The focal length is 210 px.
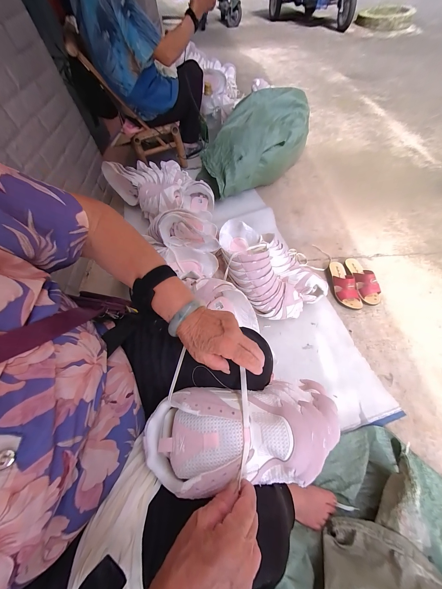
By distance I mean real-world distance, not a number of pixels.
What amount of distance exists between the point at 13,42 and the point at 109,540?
50.31 inches

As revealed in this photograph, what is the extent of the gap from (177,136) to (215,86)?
59.7 cm

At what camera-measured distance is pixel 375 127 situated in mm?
1615

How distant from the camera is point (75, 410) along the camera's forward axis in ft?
0.68

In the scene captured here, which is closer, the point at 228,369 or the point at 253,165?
the point at 228,369

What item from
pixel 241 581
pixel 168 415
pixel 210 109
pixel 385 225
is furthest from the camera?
pixel 210 109

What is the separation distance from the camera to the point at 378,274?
0.94 metres

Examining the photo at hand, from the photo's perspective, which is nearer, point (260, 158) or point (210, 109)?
point (260, 158)

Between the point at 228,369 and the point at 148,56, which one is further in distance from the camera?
the point at 148,56

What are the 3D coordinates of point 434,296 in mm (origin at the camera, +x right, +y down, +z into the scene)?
(895, 7, 884)

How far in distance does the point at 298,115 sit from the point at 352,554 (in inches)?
70.27

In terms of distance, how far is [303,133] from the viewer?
3.845ft

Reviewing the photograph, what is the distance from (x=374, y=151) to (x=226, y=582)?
2.11 meters

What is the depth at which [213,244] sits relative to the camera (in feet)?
2.50

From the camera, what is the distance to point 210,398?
0.30 metres

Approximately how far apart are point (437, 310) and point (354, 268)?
34.8 cm

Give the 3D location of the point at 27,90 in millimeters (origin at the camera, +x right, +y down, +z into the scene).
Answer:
(-650, -687, 708)

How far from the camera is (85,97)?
109.9cm

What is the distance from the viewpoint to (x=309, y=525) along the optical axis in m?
0.54

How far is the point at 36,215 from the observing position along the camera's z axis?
0.21m

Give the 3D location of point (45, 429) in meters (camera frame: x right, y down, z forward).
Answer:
(-0.150, 0.116, 0.180)

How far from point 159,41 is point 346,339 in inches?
54.17

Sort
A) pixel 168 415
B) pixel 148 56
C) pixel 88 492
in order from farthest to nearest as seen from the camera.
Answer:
pixel 148 56, pixel 168 415, pixel 88 492
